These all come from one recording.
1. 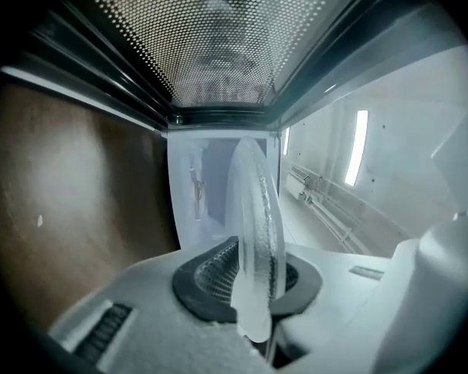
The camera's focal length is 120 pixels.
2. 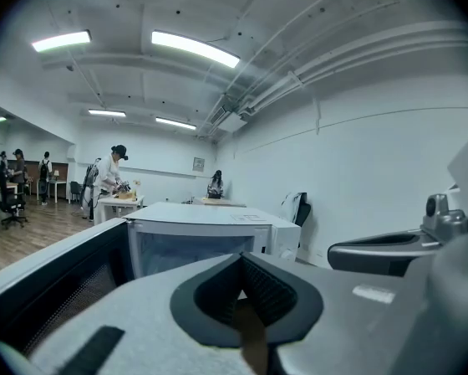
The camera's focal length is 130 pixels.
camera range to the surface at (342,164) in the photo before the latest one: 6.5ft
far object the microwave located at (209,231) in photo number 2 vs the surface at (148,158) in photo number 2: the surface at (148,158) in photo number 2
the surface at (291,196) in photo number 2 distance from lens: 5.6ft
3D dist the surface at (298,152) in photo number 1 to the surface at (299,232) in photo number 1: 9.2ft
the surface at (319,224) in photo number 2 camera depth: 4.7ft
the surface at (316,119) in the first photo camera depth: 8.6ft
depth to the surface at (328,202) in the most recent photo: 4.5ft
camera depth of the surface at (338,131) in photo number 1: 6.4ft
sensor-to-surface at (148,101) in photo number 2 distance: 9.6ft
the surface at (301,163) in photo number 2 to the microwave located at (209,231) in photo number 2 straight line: 6.4ft
